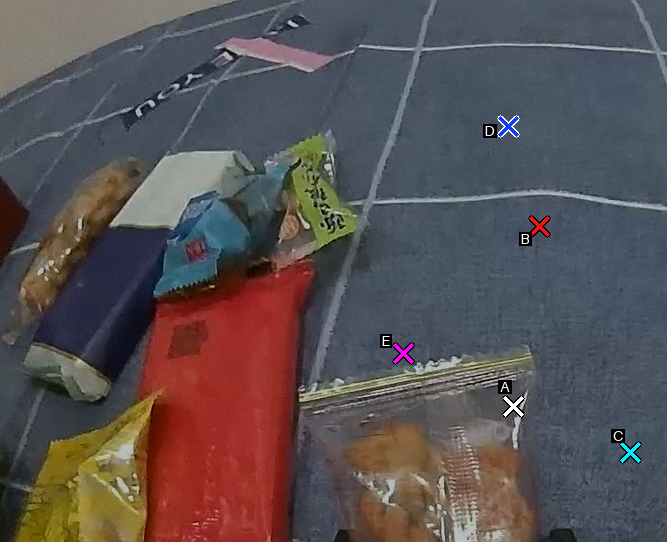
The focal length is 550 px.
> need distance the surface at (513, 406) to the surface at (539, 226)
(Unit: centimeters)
About 8.5 cm
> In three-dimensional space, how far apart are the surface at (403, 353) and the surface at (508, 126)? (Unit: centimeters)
About 11.5 cm
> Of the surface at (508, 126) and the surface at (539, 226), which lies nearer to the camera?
The surface at (539, 226)
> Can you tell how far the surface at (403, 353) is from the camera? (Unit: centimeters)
About 15.7 cm
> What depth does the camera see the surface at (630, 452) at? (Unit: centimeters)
About 11.6 cm
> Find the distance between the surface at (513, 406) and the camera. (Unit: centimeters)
About 10.9 cm
